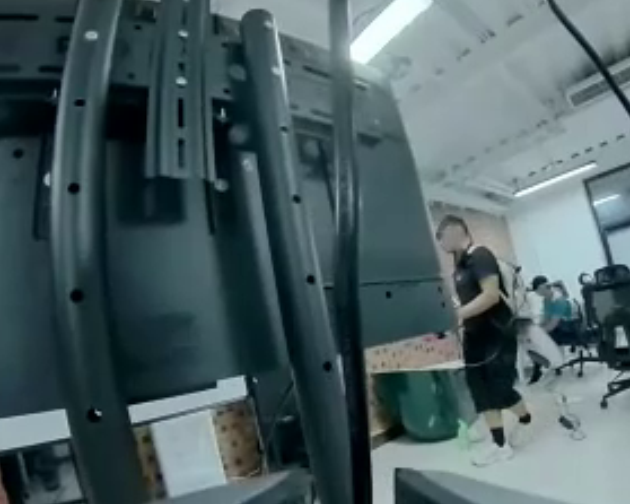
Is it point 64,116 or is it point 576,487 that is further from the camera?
point 576,487

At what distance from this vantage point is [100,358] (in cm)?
22.8

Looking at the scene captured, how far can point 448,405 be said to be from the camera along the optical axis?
7.654ft

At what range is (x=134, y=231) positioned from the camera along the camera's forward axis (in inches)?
14.44

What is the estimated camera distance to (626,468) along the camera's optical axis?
1099 millimetres

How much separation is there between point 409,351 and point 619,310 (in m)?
1.881

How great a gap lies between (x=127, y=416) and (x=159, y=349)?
0.360 ft

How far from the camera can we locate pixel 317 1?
180.7cm

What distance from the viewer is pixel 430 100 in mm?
2665

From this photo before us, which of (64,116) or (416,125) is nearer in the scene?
(64,116)

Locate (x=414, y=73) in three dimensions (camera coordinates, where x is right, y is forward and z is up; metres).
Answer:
(0.756, 2.548, 1.440)

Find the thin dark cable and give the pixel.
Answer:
[346, 186]

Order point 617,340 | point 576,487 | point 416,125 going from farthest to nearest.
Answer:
1. point 416,125
2. point 617,340
3. point 576,487

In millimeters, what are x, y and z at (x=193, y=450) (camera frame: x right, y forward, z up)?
(-652, 1538, -1001)

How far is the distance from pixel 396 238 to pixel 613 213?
5440mm

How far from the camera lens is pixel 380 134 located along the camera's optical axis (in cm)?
57.0

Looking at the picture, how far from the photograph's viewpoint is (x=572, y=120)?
9.256 ft

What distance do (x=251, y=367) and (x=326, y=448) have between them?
12.9 centimetres
